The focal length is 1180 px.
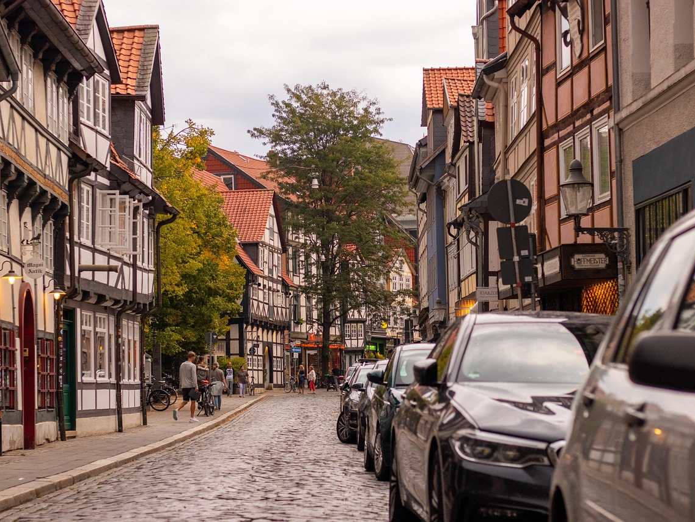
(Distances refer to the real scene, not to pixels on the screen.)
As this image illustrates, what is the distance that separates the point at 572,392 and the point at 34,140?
17459 millimetres

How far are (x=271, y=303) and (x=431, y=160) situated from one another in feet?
87.3

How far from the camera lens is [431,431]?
269 inches

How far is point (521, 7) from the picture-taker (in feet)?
81.3

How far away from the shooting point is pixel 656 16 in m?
15.8

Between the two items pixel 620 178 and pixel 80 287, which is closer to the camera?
pixel 620 178

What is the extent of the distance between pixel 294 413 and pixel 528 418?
31.4 m

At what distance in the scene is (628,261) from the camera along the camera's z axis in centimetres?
1724

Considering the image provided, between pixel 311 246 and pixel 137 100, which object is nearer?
pixel 137 100

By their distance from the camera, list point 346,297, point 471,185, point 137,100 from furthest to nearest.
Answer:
1. point 346,297
2. point 471,185
3. point 137,100

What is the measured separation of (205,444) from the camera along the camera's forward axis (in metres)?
22.7

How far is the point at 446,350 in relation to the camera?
7.82 meters

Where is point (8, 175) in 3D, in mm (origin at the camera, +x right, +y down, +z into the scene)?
(-5785, -1452, 20113)

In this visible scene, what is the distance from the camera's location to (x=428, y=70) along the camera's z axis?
54.9m

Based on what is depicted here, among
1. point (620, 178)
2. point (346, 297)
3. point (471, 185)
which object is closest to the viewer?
point (620, 178)

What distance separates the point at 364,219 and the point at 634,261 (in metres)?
50.7

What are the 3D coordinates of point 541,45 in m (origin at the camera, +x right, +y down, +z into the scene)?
(3.96, -4.40, 24.19)

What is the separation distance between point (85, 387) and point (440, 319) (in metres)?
22.0

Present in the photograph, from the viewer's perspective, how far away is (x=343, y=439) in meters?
21.9

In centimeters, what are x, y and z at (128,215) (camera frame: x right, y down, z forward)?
(-558, -117, 3004)

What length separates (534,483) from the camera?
5.51 meters

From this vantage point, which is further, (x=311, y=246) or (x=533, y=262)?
(x=311, y=246)

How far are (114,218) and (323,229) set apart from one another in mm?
38326
